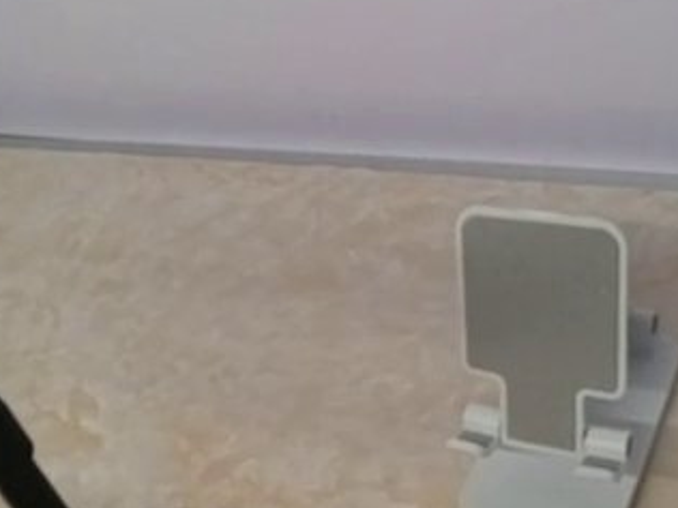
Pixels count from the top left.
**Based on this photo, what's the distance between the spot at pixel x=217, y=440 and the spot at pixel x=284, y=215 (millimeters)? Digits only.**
165

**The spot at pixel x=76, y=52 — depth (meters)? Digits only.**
0.73

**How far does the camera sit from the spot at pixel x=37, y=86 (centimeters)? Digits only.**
78

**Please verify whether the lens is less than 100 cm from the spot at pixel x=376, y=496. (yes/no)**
Yes.

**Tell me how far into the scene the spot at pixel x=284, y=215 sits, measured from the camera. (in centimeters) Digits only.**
62

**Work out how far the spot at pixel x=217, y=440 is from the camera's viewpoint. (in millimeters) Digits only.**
497

